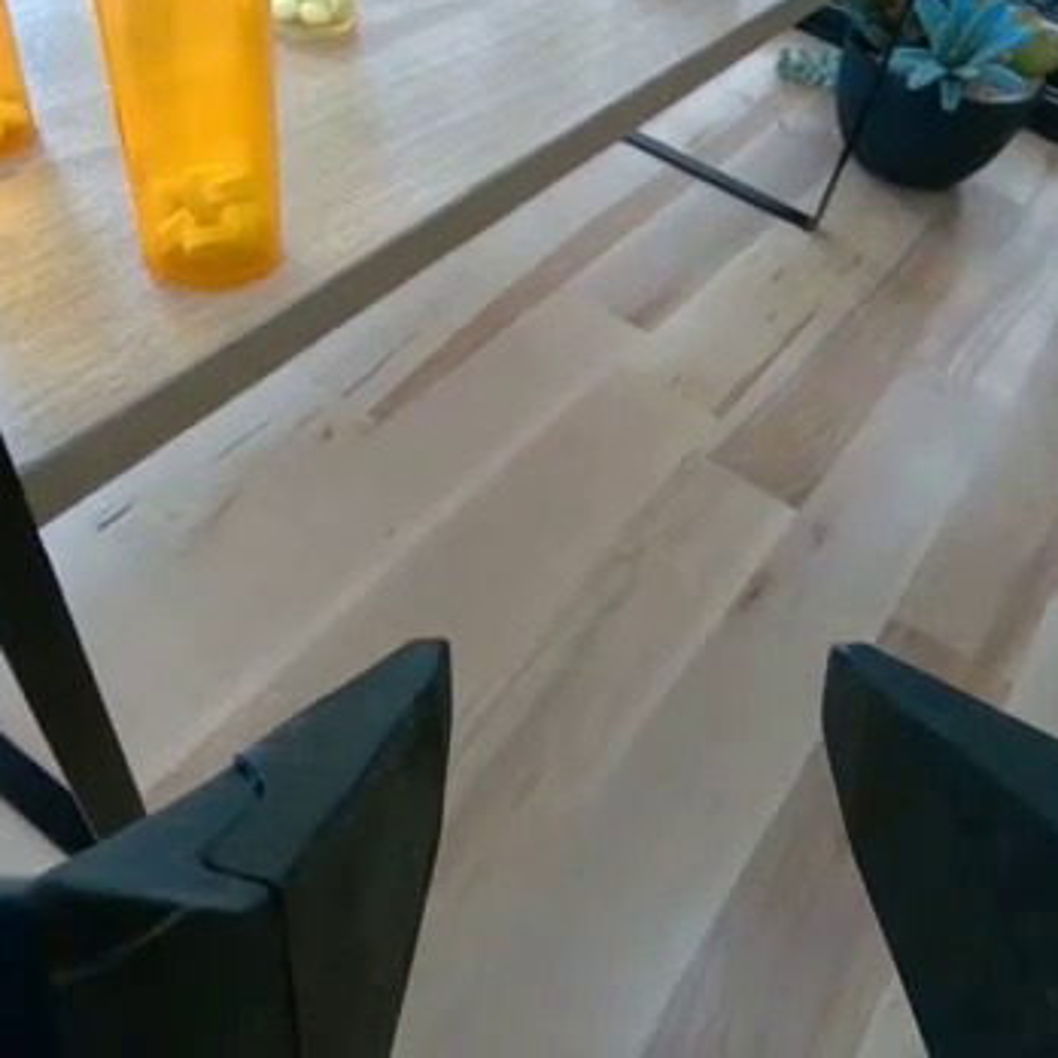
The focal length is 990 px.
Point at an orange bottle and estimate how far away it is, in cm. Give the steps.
Location: (171, 13)
Endpoints: (121, 126), (273, 119)
Size in pixels = √((273 - 121)² + (126 - 119)²) = 152 px
Real size ≈ 2.2 cm
Distance from the camera = focal length · real size / size in pixels = 990 · 2.2 / 152 = 14.3 cm
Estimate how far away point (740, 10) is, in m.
0.268
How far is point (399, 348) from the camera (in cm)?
37.7
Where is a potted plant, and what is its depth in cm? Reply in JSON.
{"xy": [934, 110], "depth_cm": 46.1}
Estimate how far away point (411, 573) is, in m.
0.311
